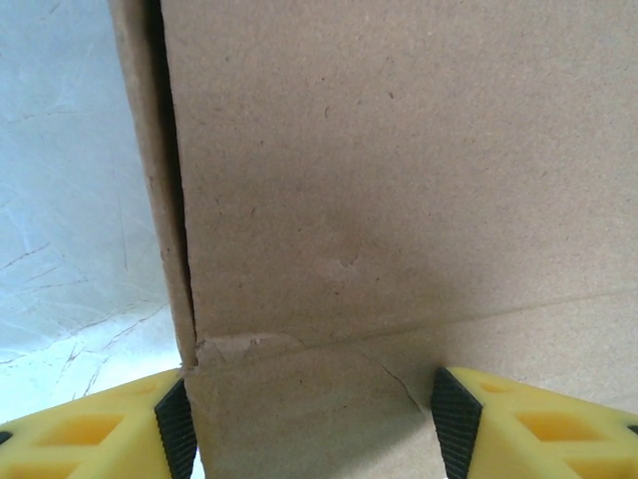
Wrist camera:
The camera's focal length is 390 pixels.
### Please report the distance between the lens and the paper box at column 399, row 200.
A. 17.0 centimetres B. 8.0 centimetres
B. 8.0 centimetres

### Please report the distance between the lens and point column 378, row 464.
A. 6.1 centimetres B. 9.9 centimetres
B. 9.9 centimetres

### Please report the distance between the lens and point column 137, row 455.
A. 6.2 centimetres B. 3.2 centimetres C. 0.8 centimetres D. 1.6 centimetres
A. 6.2 centimetres

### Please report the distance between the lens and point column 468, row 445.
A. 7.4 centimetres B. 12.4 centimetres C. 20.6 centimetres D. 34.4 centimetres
A. 7.4 centimetres

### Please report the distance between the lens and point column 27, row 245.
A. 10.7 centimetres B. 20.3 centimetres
A. 10.7 centimetres

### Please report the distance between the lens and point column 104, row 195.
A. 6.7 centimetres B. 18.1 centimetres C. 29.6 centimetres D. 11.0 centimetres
D. 11.0 centimetres

